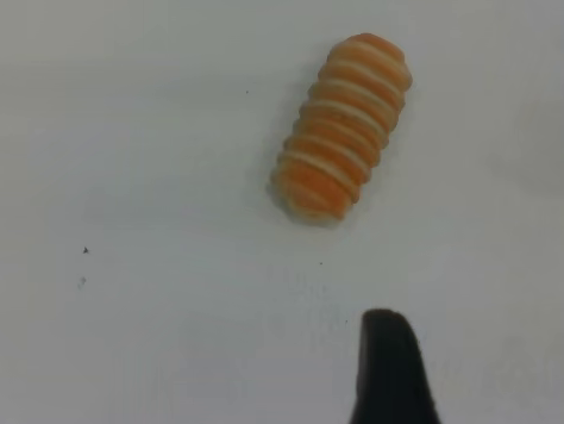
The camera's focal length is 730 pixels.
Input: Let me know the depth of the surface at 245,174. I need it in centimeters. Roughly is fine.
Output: Roughly 50 centimeters.
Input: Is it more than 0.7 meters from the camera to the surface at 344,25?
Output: no
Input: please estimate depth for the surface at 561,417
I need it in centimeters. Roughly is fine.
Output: Estimated at 45 centimeters.
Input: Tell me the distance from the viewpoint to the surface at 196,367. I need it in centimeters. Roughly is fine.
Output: Maybe 45 centimeters.
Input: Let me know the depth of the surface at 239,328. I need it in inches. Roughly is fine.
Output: Roughly 18 inches from the viewpoint.
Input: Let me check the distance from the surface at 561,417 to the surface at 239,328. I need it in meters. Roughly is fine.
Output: That's roughly 0.20 meters.
